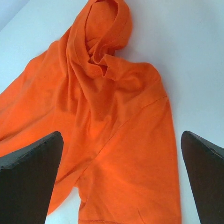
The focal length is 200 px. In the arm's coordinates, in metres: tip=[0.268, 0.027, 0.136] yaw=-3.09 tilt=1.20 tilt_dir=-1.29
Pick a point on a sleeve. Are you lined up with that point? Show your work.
Sleeve: at (132, 182)
Spot straight below the gripper: (174, 147)
Offset right in the picture ≈ -0.062 m
Offset up in the picture ≈ -0.046 m
Picture right, in the arm's axes = (cos(yaw), sin(yaw)) = (cos(-3.09), sin(-3.09)) = (-0.999, -0.052)
Picture up, in the arm's axes = (-sin(yaw), cos(yaw)) = (0.052, -0.999)
Move = offset right · picture right + offset up · picture up = -0.062 · (-0.999, -0.052) + (-0.046) · (0.052, -0.999) = (0.060, 0.049) m
Goal = tip + move = (0.268, 0.027) + (0.060, 0.049) = (0.328, 0.076) m
Length of the move = √(0.060² + 0.049²) = 0.077 m
Lined up (within 0.02 m)? 0.077 ≥ 0.02, so no
